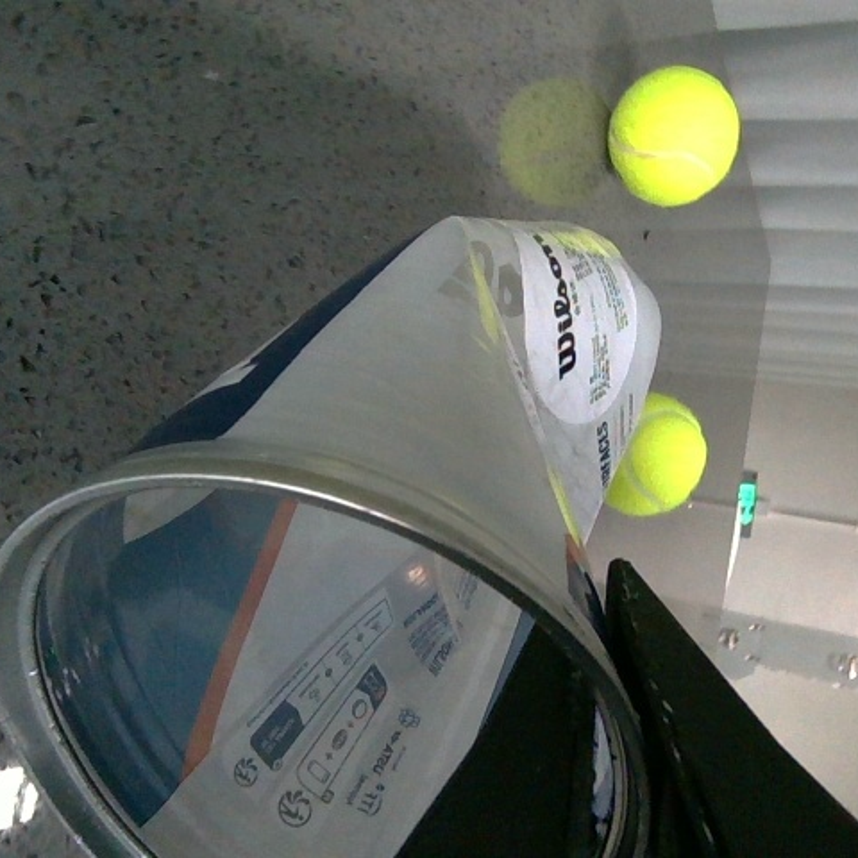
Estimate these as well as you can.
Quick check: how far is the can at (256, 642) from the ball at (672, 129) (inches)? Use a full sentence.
The vector from the can at (256, 642) to the ball at (672, 129) has a length of 12.5 inches.

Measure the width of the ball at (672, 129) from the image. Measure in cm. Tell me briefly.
For the ball at (672, 129), the width is 6.4 centimetres.

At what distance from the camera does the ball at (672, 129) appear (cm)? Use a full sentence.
Relative to the camera, the ball at (672, 129) sits at a depth of 34.7 centimetres.

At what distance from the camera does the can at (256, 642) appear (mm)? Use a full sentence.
Relative to the camera, the can at (256, 642) sits at a depth of 117 millimetres.

